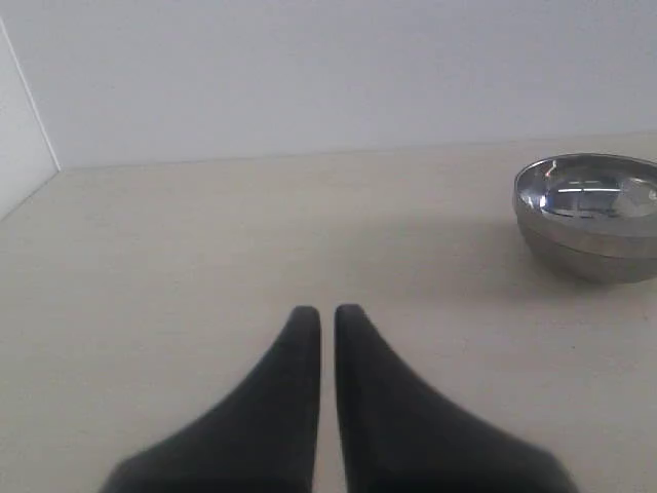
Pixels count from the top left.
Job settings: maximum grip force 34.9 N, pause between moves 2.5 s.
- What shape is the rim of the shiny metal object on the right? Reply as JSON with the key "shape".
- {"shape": "round"}
- Work out how far the surface at x=564, y=359 is from the camera's viewpoint. Tell me briefly.
- The depth is 0.349m.
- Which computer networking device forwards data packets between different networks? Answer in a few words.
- A router
- Which has the larger depth value, the surface at x=27, y=168 or the smooth bowl at x=590, y=215? Tell me briefly.
- Farther: the surface at x=27, y=168
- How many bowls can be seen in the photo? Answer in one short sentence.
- There is one bowl.
- Please report the distance between the lens and the surface at x=138, y=313. Tell me briefly.
- 0.419m or so.
- From the camera's point of view, is the surface at x=79, y=390 or the surface at x=359, y=222 farther away? Tell me briefly.
- Farther: the surface at x=359, y=222
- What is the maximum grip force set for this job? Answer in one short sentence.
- The maximum grip force is 34.9 N.
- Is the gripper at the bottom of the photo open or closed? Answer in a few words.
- Closed, or nearly so
